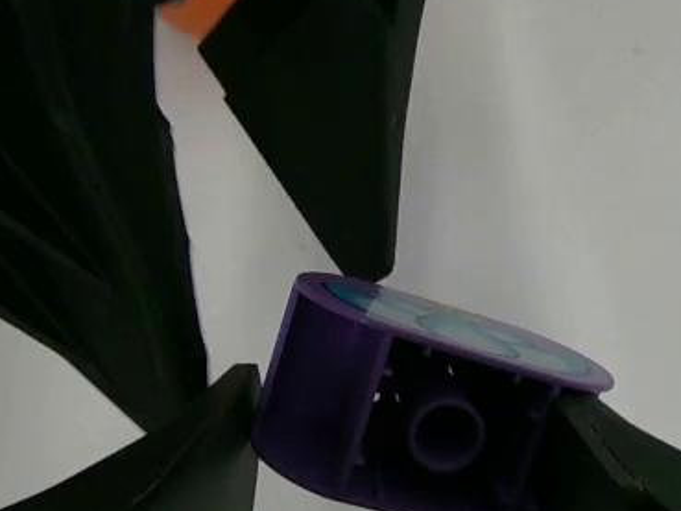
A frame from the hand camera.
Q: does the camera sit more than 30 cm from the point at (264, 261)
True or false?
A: true
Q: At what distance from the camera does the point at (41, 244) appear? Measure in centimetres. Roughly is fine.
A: 12
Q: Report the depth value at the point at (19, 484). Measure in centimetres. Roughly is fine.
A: 41
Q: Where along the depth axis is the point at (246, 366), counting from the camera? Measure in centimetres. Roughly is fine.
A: 15
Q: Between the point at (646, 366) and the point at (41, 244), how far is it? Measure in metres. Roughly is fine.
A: 0.33
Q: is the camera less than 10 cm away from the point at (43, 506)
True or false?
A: true
